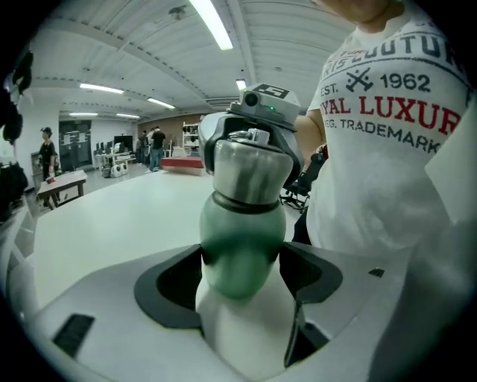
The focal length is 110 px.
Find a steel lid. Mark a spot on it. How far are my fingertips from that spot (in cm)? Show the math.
Where the fingertips would meet: pixel (247, 241), depth ≈ 11.0 cm
Steel lid: pixel (250, 168), depth ≈ 6.7 cm
Forward = object depth - fingertip depth = 6.7 - 11.0 = -4.3 cm
Right of the fingertips ≈ -0.2 cm
Down from the fingertips ≈ -6.6 cm
Distance = √(forward² + right² + down²) = √((-4.3)² + (-0.2)² + (-6.6)²) = 7.9 cm
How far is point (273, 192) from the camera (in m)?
0.078
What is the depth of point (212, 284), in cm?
10.2
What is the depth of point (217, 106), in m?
3.623
